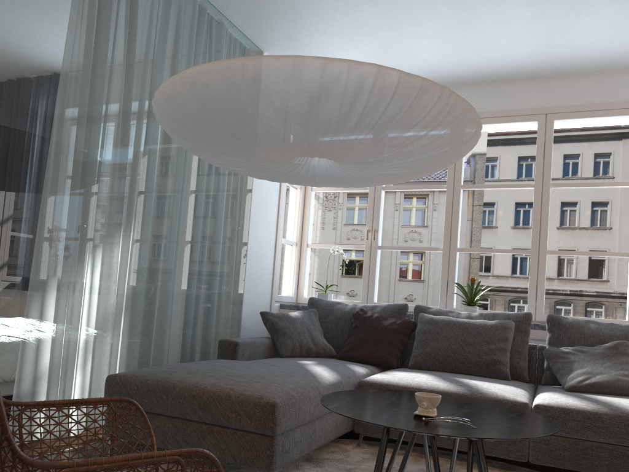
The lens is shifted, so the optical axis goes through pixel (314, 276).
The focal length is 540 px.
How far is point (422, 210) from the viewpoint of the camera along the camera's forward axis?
6140 centimetres

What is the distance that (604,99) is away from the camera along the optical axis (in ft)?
13.7

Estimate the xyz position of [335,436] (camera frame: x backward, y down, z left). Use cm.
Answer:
(-297, 87, -12)

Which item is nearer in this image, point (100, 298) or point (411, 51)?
point (100, 298)

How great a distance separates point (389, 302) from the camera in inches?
2459

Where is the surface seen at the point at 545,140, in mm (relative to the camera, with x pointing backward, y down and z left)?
(-4319, -1084, -1834)

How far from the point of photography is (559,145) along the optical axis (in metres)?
54.8

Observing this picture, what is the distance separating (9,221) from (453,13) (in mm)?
2936

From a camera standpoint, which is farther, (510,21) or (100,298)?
(510,21)

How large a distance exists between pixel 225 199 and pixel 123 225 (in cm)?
104

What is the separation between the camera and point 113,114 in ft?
9.53

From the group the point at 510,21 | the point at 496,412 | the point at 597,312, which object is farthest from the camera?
the point at 597,312

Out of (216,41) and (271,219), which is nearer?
(216,41)

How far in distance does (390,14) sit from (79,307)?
2.70 metres

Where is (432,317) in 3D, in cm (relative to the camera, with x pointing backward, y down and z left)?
(-384, 29, -83)

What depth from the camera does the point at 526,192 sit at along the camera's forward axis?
56.5 meters

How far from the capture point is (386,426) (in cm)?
166

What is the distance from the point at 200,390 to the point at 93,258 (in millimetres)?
950

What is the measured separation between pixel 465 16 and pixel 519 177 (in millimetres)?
57883

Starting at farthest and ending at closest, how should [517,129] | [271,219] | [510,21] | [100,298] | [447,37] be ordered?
[517,129], [271,219], [447,37], [510,21], [100,298]

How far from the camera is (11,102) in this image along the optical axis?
2.37 metres

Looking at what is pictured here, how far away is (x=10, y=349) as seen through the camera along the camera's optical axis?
95.3 inches

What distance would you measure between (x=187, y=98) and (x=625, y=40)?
128 inches
